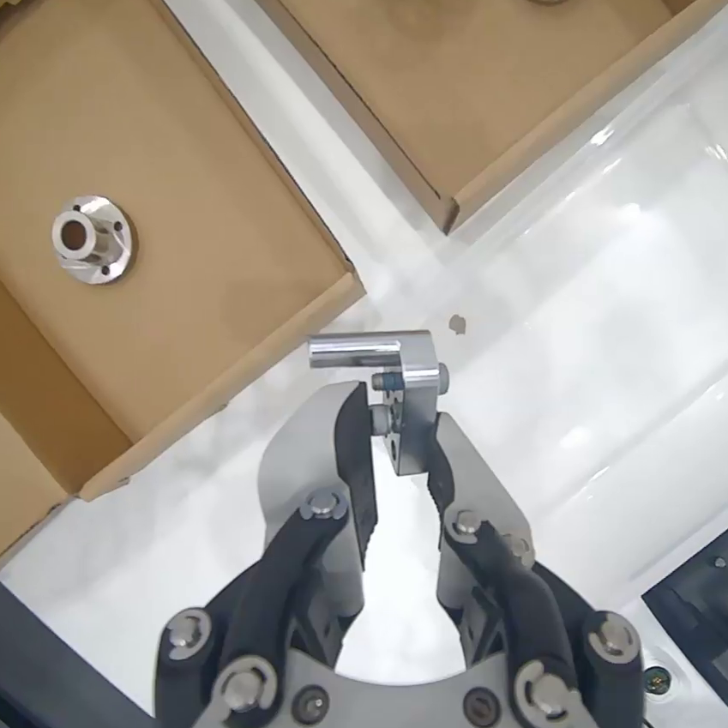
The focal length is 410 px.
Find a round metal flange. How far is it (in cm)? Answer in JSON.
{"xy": [92, 234], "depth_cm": 24.3}
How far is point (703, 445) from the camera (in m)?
0.30
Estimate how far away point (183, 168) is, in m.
0.25
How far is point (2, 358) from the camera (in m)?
0.24
